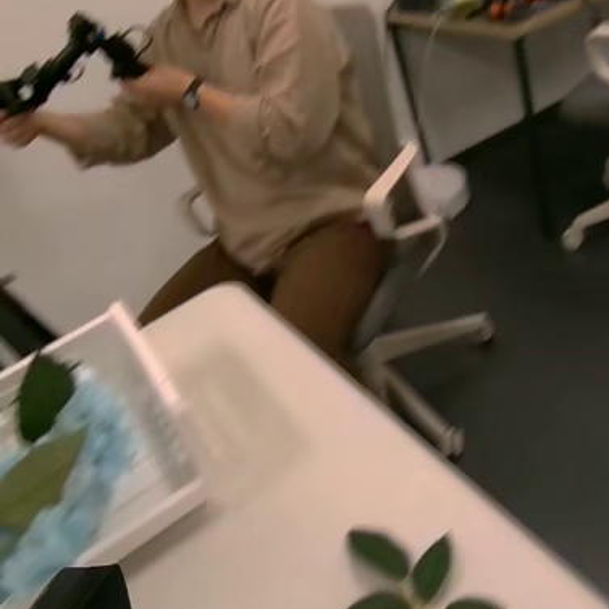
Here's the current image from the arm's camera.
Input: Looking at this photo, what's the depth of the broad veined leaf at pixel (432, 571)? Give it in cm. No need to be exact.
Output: About 50 cm from the camera.
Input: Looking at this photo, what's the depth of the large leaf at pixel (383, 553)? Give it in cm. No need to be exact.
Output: About 53 cm from the camera.
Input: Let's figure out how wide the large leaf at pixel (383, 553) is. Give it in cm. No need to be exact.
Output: Something like 3 cm.
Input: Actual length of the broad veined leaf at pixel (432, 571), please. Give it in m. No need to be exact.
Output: I'd say 0.05 m.
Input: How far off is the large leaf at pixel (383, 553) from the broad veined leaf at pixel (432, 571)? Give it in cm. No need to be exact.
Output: Around 5 cm, point to point.
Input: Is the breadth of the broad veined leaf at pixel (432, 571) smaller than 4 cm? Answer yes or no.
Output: yes
